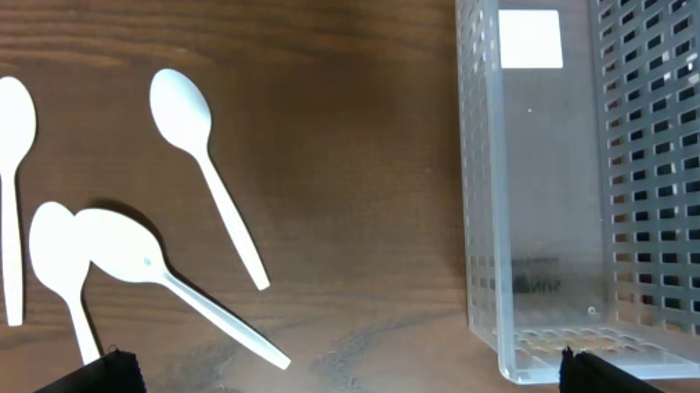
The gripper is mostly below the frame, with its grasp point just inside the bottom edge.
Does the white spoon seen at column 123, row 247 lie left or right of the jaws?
Left
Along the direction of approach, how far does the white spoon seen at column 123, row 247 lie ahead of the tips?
18.8 cm
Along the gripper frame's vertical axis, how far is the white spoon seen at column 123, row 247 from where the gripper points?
Down by 7.7 cm
